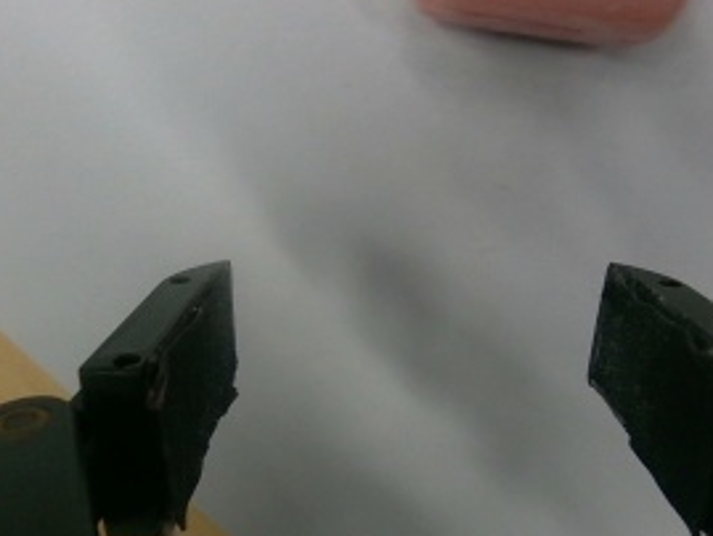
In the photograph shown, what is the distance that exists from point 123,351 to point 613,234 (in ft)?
0.414

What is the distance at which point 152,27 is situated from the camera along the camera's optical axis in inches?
5.39

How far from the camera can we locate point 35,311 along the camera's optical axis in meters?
0.154

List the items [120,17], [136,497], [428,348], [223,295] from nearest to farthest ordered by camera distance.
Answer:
[136,497] < [223,295] < [120,17] < [428,348]

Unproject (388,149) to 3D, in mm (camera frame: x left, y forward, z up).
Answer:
(-8, 144, 29)

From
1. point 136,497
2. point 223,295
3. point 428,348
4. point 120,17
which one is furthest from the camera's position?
point 428,348

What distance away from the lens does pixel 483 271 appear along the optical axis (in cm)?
15.2

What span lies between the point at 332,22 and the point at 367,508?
13.4 cm

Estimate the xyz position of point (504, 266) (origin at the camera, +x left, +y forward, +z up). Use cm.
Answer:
(-3.9, 15.2, 0.0)

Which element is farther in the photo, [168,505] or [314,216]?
[314,216]

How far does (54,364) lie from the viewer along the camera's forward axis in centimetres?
15.7

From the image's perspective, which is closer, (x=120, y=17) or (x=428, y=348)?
(x=120, y=17)

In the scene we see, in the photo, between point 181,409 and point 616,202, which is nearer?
point 181,409

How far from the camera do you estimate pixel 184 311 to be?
8.1 centimetres

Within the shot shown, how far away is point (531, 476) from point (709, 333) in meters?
0.107

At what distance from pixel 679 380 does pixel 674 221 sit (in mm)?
86

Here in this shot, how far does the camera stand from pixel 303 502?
0.169 meters

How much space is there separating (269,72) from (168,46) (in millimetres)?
25

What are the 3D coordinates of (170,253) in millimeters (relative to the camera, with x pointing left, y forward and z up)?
(48, 150, 4)

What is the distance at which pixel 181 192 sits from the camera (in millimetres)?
146

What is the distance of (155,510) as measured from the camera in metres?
0.071

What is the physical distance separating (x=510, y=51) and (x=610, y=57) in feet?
0.081

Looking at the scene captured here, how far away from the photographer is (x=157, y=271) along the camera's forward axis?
5.96 inches
